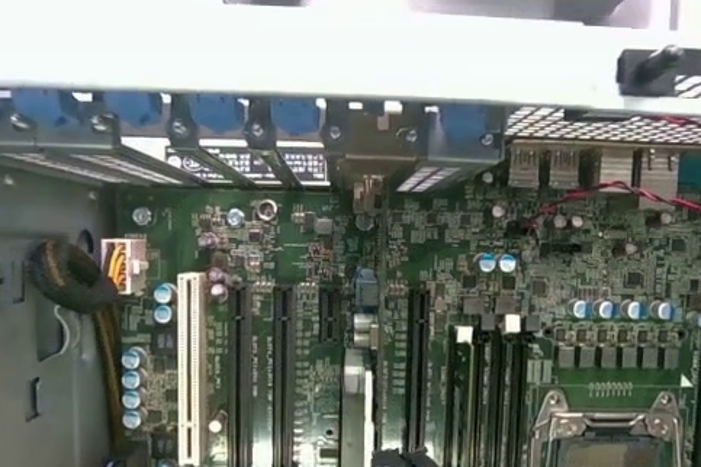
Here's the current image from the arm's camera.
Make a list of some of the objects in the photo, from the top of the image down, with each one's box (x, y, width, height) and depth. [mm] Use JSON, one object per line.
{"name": "black cable bundle", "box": [28, 239, 94, 206], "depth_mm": 196}
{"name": "blue capacitor", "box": [476, 252, 20, 22], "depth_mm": 262}
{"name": "white PCI slot", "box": [177, 273, 31, 194], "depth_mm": 251}
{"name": "blue capacitor", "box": [154, 283, 22, 22], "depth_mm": 253}
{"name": "black RAM slot", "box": [319, 287, 22, 55], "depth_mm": 263}
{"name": "black RAM slot", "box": [405, 290, 25, 162], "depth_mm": 264}
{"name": "blue capacitor", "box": [567, 299, 24, 20], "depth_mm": 265}
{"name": "blue capacitor", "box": [154, 305, 19, 20], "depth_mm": 253}
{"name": "blue capacitor", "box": [122, 370, 20, 20], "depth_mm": 254}
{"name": "blue capacitor", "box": [122, 390, 20, 20], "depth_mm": 254}
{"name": "blue capacitor", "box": [122, 410, 20, 19], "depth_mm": 255}

